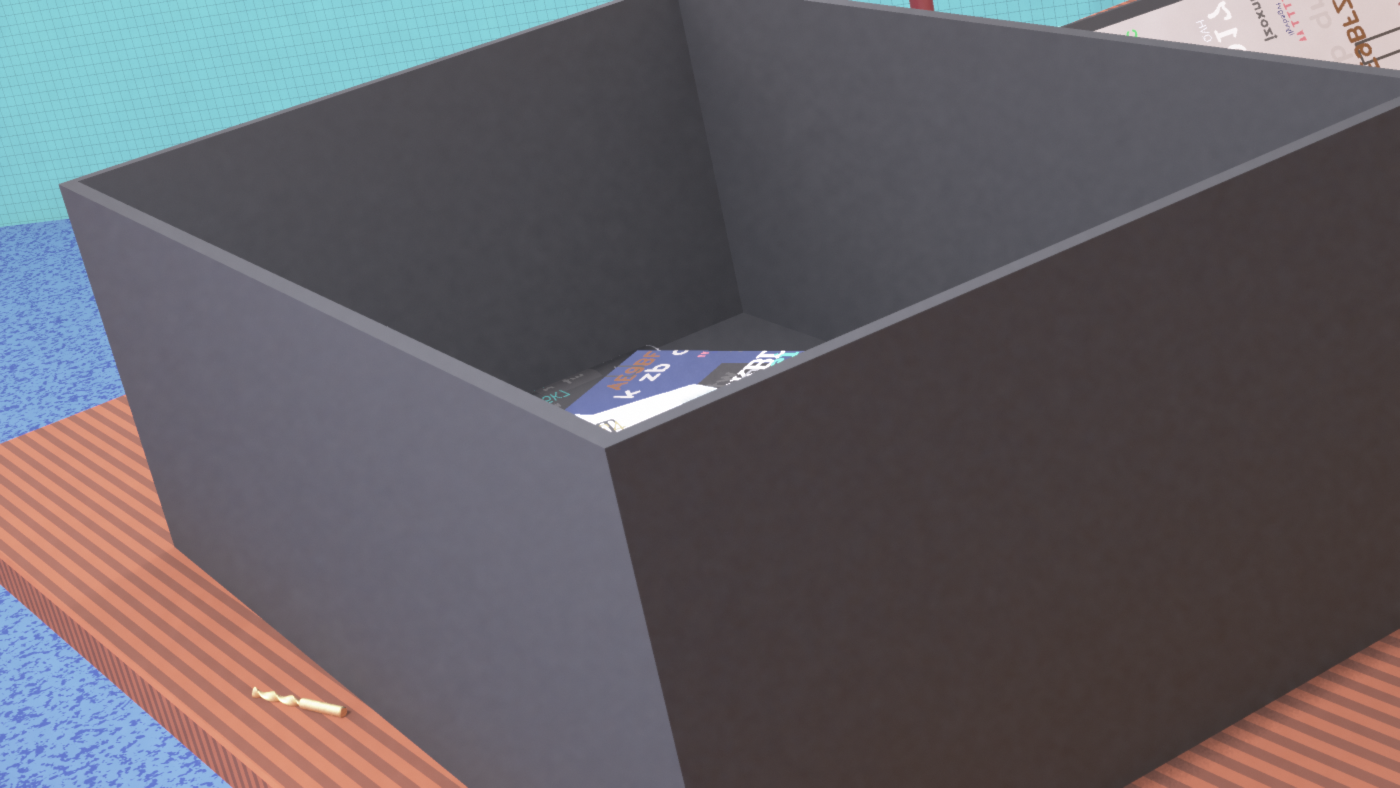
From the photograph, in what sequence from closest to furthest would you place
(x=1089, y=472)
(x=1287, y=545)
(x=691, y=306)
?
(x=1089, y=472) → (x=1287, y=545) → (x=691, y=306)

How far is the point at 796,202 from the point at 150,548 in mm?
427

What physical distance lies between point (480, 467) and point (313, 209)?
19.75 inches

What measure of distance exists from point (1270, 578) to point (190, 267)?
0.506 meters

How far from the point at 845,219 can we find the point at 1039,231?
0.590ft

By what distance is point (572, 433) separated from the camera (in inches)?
29.04

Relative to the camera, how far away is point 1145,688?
873mm

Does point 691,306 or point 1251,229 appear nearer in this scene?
point 1251,229

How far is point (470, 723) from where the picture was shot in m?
0.943

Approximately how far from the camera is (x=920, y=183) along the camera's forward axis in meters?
1.230

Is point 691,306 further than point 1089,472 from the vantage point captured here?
Yes

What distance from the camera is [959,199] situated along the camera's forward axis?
1.204 m

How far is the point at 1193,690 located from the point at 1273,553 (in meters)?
0.063

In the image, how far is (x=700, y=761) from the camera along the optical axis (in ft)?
2.518

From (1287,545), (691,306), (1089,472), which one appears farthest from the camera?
(691,306)

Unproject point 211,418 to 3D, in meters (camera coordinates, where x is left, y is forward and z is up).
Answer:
(0.242, 1.120, -0.012)

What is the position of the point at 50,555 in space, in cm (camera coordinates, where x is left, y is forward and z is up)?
(37.9, 132.1, -9.4)

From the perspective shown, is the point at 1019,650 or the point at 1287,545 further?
the point at 1287,545

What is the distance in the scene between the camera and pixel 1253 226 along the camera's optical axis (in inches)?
33.46

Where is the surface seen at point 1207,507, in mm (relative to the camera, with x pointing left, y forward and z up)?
(-195, 870, -44)

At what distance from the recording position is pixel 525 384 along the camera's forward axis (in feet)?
4.538

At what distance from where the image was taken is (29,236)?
182.74 inches

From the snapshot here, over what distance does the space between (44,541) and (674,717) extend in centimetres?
69.8
